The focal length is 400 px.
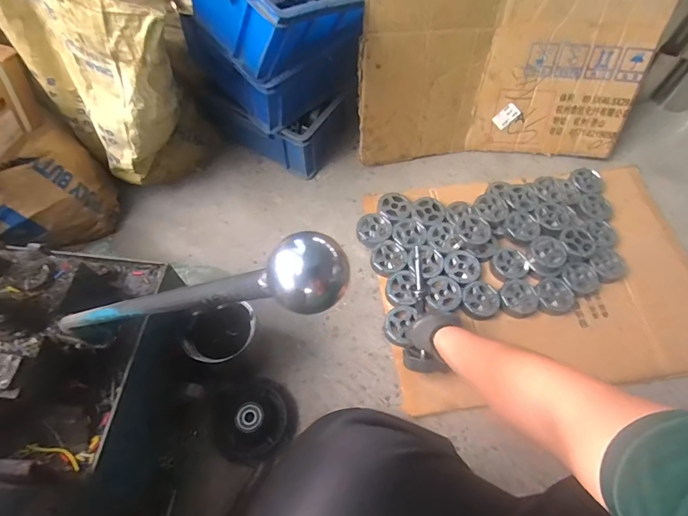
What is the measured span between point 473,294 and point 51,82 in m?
0.895

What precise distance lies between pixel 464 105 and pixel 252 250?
623mm

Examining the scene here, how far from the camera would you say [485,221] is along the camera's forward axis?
89.0 centimetres

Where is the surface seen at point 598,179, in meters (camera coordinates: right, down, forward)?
(0.658, -0.202, 1.000)

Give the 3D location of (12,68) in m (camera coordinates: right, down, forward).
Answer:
(-0.575, -0.331, 0.728)

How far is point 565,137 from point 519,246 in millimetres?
379

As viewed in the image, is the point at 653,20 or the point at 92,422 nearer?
the point at 92,422

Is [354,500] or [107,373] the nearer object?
[354,500]

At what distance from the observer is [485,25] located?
866mm

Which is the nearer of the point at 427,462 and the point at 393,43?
the point at 427,462

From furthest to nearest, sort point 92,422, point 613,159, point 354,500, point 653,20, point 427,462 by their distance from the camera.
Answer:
point 613,159
point 653,20
point 92,422
point 427,462
point 354,500

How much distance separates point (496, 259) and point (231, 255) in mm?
592

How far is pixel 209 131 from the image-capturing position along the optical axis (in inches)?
40.53

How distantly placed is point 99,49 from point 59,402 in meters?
0.481

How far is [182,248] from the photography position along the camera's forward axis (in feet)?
3.002

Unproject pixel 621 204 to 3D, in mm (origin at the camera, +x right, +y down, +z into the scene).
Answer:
(697, -135, 971)

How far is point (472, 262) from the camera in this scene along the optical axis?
2.832ft

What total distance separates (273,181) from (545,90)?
0.711 meters

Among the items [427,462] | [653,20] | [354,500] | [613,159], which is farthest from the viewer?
[613,159]

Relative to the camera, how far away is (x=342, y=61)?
853mm

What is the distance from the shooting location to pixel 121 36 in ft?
1.846

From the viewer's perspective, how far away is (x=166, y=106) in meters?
0.726

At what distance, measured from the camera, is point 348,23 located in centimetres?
77.9
